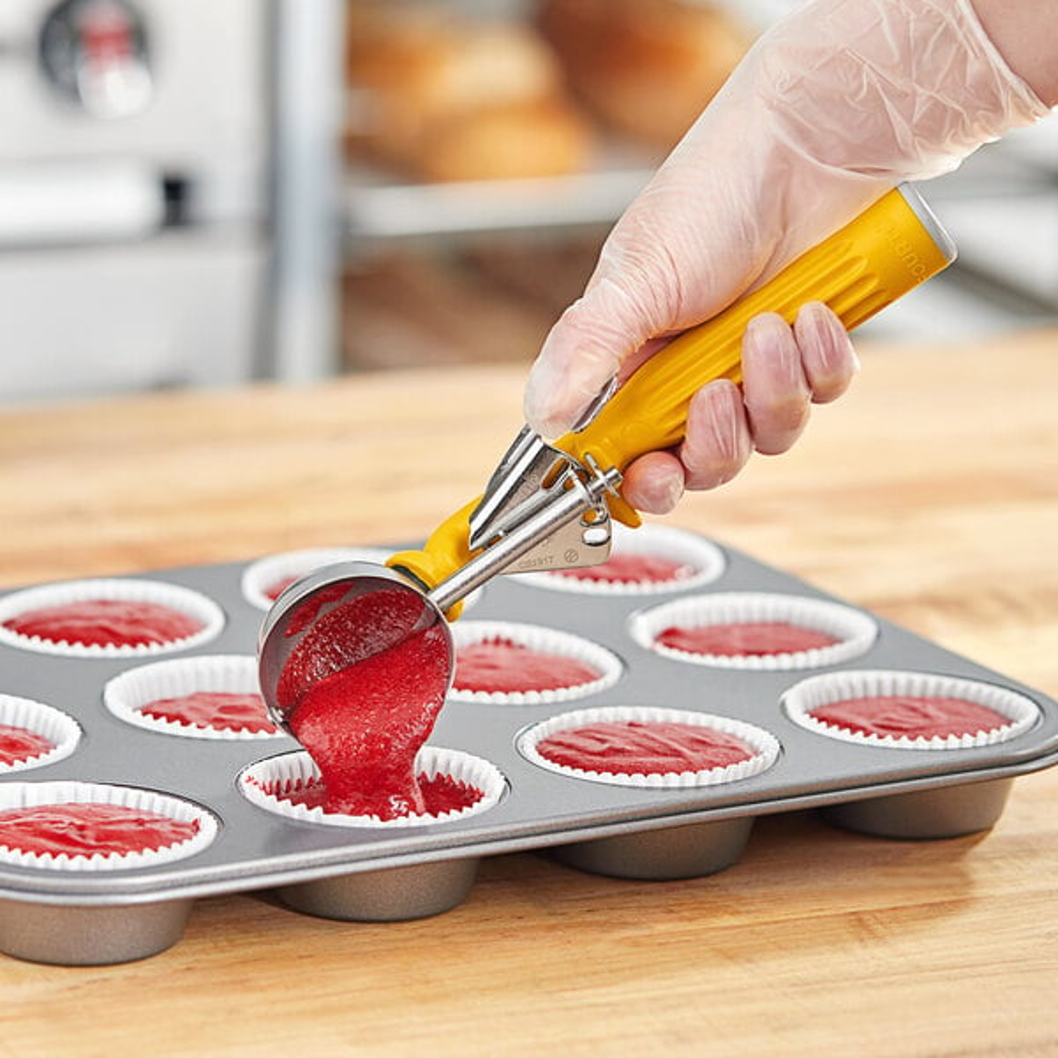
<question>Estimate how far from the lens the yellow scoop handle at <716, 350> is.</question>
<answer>85.4 cm</answer>
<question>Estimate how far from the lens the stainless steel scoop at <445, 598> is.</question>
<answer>83.2 cm</answer>
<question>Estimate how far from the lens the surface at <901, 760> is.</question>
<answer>83.6 cm</answer>
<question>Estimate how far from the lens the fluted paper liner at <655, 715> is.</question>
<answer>88.2 cm</answer>
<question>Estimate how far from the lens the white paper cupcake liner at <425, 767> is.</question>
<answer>84.9 cm</answer>
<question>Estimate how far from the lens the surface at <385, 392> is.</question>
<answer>128.1 cm</answer>
